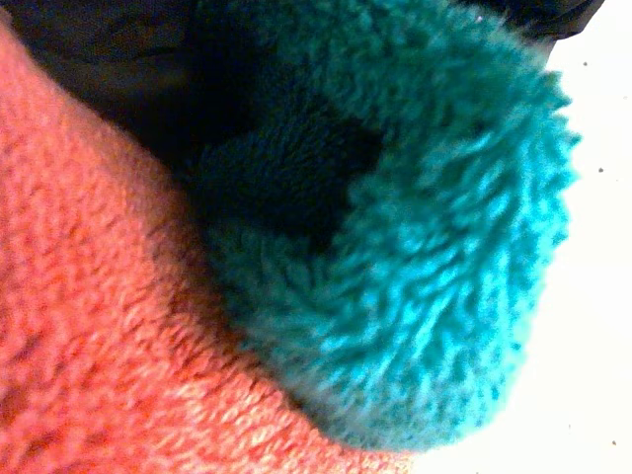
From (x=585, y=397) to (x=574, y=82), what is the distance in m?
0.38

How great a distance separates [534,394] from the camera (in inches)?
18.11

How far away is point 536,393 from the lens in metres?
0.46

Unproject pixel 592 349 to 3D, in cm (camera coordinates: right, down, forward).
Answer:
(33.0, 13.6, 45.4)

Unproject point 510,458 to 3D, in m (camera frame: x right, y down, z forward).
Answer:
(0.236, 0.269, 0.460)

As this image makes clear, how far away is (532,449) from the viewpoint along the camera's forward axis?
0.46 m

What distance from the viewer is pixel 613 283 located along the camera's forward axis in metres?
0.45

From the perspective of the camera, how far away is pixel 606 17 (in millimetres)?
470

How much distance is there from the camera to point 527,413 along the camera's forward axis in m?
0.46

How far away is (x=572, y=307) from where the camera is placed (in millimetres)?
459

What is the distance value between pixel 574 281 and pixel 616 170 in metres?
0.14

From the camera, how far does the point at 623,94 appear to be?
0.46 m

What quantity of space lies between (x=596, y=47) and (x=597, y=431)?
1.500 feet

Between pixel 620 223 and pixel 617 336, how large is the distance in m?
0.13

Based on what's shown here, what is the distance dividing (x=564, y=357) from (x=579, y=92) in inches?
12.66

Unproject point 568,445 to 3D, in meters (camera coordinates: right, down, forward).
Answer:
(0.300, 0.249, 0.452)

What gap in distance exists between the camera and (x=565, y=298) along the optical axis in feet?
1.51

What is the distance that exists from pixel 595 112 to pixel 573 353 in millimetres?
291
